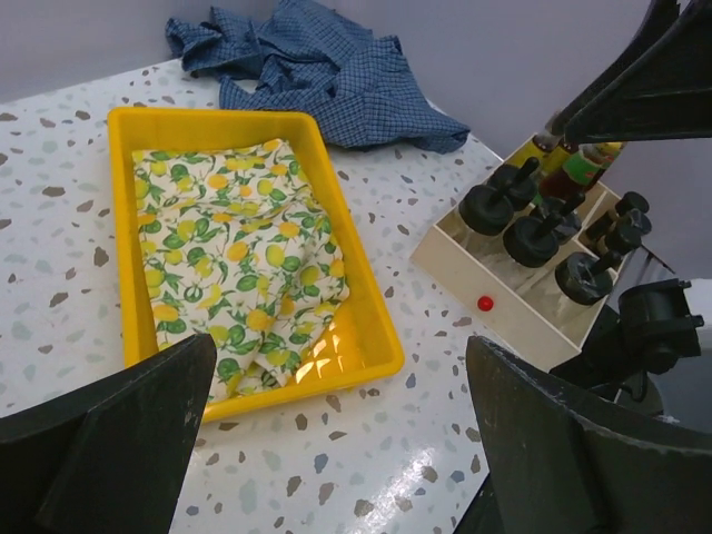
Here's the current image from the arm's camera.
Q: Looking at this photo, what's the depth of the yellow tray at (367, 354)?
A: 47.6 centimetres
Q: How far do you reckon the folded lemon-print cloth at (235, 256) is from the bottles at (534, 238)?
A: 33.9 centimetres
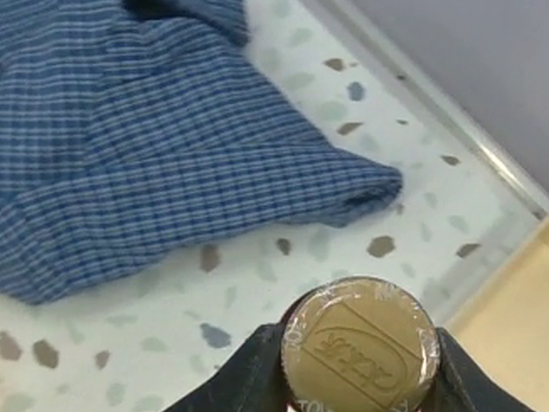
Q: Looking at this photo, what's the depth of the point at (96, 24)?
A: 37.1 centimetres
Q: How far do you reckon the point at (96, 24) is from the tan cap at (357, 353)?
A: 30.0 centimetres
